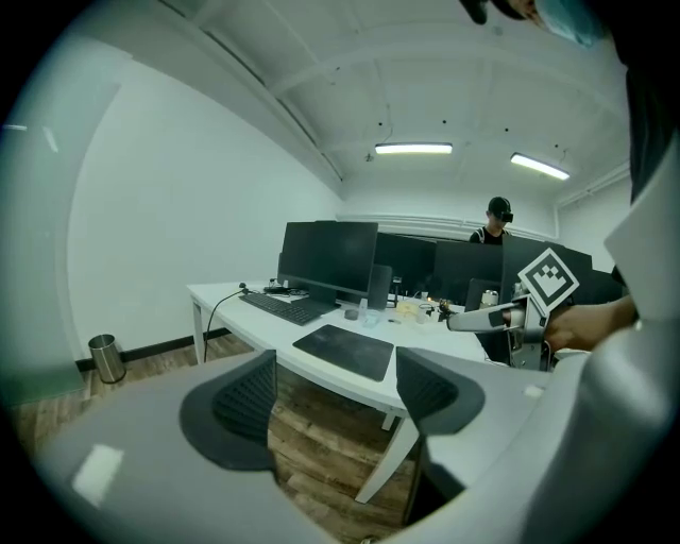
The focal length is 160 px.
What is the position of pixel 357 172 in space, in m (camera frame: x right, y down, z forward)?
(0.477, -2.629, 3.831)

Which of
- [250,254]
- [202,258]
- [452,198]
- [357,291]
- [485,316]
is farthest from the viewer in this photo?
[452,198]

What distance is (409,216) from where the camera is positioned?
3.08m

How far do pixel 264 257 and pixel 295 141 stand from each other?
204.1 cm

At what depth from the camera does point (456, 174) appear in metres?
2.71

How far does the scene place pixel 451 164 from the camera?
2578mm

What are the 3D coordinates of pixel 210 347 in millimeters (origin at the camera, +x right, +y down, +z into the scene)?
(-1273, 757, 1249)

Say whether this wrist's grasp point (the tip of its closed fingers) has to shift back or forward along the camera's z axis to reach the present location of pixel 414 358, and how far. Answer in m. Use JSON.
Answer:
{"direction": "back", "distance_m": 0.040}

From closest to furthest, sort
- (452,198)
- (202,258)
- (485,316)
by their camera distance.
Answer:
1. (485,316)
2. (202,258)
3. (452,198)

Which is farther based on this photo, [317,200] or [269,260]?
[317,200]

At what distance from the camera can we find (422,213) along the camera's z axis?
307.0 cm

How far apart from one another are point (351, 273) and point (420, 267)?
24.34 inches

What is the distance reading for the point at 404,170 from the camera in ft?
10.73

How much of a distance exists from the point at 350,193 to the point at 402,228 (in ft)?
5.53

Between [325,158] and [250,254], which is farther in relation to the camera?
[325,158]

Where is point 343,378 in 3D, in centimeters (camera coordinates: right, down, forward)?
(0.9, 23.1, 30.8)

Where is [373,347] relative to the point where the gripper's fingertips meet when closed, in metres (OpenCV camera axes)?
(0.095, 0.177, 0.342)

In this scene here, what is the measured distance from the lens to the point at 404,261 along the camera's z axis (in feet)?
3.38

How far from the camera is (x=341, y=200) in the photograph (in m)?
3.99

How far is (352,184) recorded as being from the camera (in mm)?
3900

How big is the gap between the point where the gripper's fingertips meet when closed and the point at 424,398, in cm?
6.1

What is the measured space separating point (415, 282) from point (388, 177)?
11.155ft

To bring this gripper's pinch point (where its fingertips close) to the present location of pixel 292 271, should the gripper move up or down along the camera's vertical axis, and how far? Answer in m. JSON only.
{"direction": "up", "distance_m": 0.055}

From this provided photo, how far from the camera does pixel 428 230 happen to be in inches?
117.09

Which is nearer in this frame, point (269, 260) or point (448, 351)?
point (448, 351)

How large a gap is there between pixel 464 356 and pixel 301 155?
322.0cm

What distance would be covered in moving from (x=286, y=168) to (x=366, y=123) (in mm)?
1689
